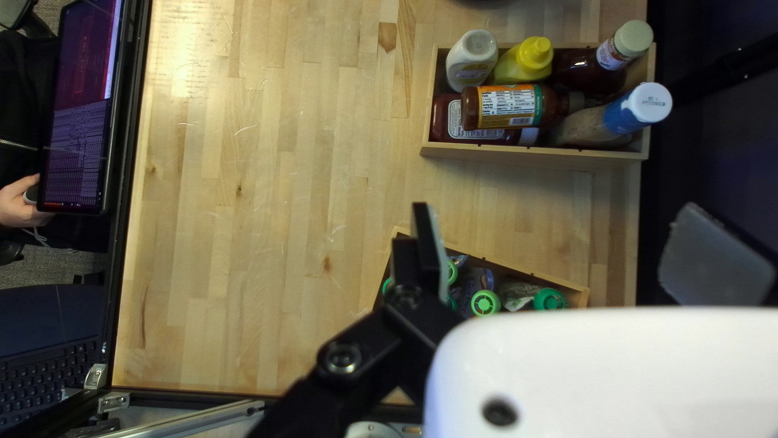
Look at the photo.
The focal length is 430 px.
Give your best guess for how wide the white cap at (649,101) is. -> Around 4.4 cm.
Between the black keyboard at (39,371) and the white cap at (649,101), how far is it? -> Around 107.1 cm.
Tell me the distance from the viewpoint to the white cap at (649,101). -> Around 42.7 cm.
